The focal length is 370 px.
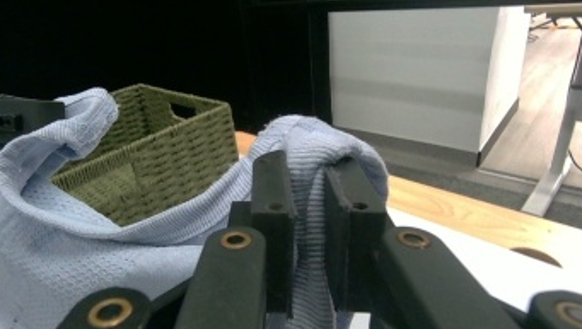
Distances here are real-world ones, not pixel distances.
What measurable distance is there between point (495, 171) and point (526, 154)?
239 mm

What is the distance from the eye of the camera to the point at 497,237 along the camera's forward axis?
42.1 centimetres

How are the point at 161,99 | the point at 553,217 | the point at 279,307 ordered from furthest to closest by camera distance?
the point at 553,217
the point at 161,99
the point at 279,307

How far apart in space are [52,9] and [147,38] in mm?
313

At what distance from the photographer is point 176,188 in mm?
450

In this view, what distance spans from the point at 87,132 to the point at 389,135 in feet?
6.046

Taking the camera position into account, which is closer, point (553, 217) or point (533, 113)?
point (553, 217)

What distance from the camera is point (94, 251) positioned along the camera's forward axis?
0.324ft

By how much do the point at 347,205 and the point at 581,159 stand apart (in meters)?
2.070

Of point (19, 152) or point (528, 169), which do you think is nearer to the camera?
point (19, 152)

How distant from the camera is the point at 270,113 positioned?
5.682 ft

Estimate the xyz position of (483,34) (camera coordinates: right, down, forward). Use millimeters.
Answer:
(745, -504, 1473)

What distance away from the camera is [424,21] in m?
1.576

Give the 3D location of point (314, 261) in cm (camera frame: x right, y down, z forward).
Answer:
(0.5, 2.3, 8.7)

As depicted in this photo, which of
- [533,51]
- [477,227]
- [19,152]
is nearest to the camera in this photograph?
[19,152]

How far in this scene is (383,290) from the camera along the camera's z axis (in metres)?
0.072

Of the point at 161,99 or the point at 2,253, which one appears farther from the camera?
the point at 161,99

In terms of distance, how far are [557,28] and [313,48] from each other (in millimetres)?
3199

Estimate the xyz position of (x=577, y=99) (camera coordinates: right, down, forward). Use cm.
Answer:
(105.2, -23.9, 142.3)

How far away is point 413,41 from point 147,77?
112.3cm

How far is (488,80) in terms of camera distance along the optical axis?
1559 millimetres

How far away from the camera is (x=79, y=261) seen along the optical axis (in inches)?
3.84

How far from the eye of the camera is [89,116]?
0.176 metres
